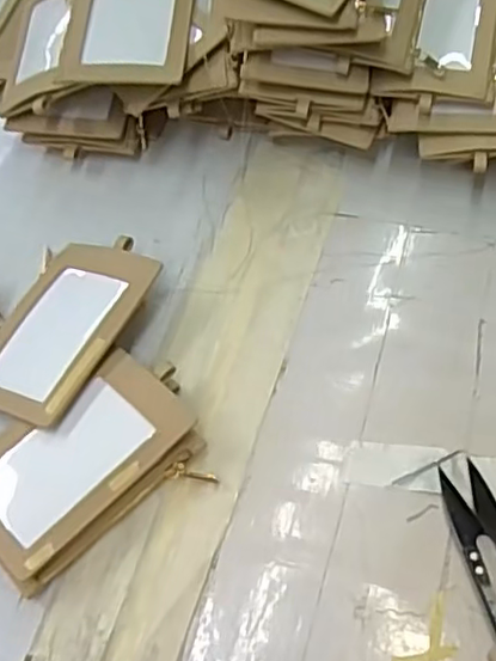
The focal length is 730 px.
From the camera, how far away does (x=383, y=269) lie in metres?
0.43

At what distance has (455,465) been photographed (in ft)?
1.21

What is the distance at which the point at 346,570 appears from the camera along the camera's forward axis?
35.1cm

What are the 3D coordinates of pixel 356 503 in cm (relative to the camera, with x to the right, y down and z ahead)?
(5.5, 8.8, 36.6)

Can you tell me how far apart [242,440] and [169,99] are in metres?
0.21

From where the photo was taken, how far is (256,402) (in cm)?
39.8

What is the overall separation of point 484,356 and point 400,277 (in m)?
0.07

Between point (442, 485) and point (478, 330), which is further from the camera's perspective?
point (478, 330)

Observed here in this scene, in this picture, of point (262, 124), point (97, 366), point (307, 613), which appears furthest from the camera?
point (262, 124)

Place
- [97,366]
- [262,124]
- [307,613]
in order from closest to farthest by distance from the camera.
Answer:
[307,613]
[97,366]
[262,124]

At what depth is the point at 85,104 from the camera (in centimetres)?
48.5

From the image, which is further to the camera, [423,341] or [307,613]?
[423,341]

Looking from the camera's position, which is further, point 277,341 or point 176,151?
point 176,151

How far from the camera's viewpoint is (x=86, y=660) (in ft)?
1.11

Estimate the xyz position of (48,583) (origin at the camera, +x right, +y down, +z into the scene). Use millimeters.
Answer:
(-94, 120, 351)

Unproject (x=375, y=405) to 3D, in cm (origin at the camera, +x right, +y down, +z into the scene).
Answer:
(6.9, 4.1, 39.1)

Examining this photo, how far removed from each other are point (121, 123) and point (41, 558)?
0.885 ft

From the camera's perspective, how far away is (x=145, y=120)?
49.2cm

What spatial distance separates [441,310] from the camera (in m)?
0.41

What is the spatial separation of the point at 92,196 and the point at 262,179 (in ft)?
0.36

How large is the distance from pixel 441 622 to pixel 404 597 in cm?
2.0

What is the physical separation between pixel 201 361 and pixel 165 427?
0.06m

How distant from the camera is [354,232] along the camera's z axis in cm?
44.7
